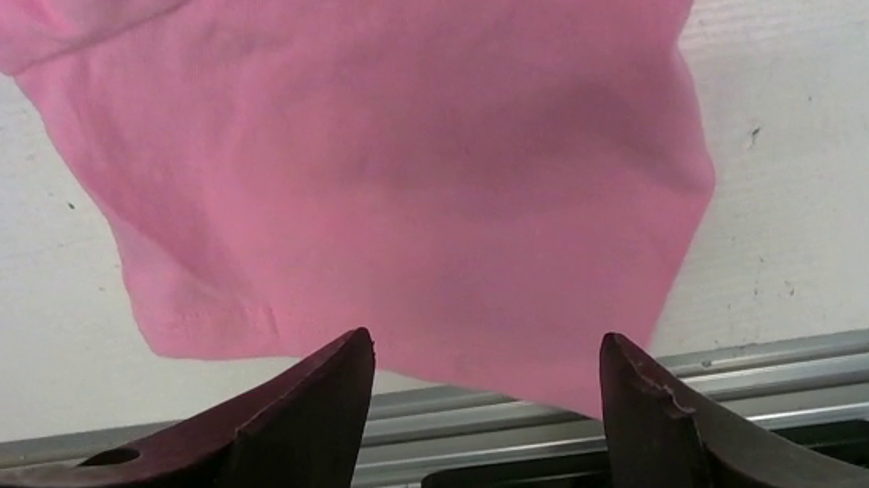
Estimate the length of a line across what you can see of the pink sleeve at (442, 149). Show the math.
Real span ≈ 19.1 cm
Edge pixels: (56, 149), (707, 149)
Span in pixels = 707 - 56 = 651 px
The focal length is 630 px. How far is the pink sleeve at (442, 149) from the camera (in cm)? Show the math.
Distance = focal length * real span / span in pixels = 630 * 19.1 / 651 = 18.5 cm
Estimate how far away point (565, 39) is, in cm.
16.1
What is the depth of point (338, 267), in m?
0.209
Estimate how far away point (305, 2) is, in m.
0.157
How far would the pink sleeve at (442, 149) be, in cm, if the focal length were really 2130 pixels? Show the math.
Distance = focal length * real span / span in pixels = 2130 * 19.1 / 651 = 62.5 cm
